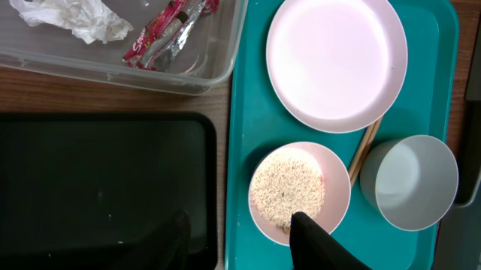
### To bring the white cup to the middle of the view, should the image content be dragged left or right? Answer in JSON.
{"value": "left"}

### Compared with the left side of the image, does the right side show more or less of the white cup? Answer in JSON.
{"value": "more"}

